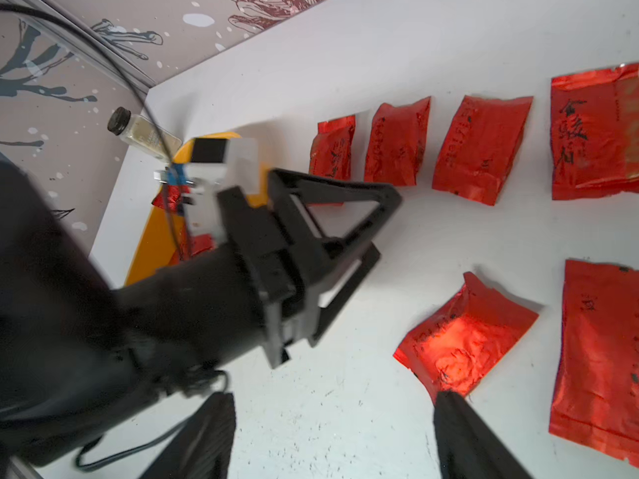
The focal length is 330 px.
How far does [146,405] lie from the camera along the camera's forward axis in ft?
0.480

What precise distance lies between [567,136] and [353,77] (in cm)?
25.2

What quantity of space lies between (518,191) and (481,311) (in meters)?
0.101

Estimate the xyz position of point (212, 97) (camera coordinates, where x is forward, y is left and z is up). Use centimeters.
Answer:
(59.5, 19.2, 24.1)

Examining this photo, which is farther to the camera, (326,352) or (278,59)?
(278,59)

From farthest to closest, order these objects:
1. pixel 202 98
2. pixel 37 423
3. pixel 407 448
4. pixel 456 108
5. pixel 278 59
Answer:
pixel 202 98
pixel 278 59
pixel 456 108
pixel 407 448
pixel 37 423

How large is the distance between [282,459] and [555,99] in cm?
37.1

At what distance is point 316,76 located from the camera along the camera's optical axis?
0.449m

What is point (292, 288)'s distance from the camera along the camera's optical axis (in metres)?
0.146

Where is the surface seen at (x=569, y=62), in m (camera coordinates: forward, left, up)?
(0.269, -0.215, 0.142)

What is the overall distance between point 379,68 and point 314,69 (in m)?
0.109

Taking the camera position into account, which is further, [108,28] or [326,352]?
[108,28]

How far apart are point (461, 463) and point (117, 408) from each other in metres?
0.127

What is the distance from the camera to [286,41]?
1.688ft

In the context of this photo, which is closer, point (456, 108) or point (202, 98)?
point (456, 108)

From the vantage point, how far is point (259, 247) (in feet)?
0.496

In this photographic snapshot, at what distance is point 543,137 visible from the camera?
265mm

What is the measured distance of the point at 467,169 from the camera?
271 millimetres

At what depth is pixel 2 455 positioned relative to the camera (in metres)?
0.124

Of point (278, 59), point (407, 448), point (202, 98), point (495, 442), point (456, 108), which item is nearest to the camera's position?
point (495, 442)

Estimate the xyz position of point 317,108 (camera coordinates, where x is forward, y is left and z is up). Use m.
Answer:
(0.428, 0.002, 0.161)

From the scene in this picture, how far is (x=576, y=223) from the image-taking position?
238 millimetres

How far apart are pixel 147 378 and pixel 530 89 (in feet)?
1.120
